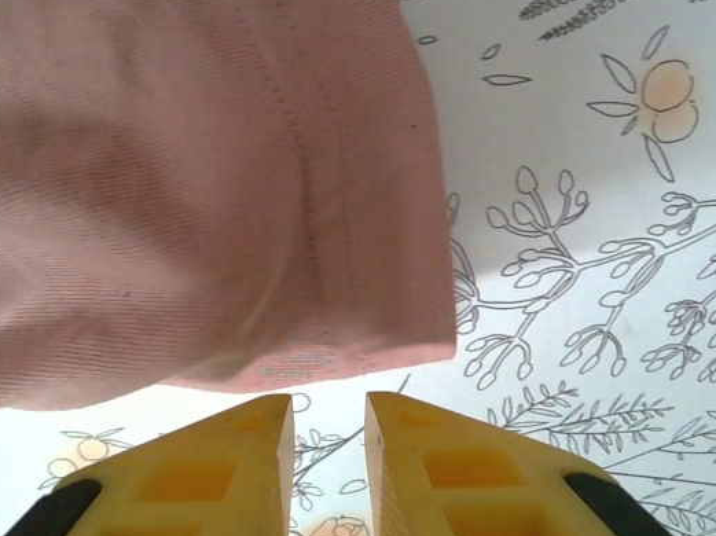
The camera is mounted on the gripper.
The left-right offset of the pink cloth at [162, 171] with respect to the end effector is 0.030m left.
The gripper's remaining advance to be level with the pink cloth at [162, 171] is 0.022m.
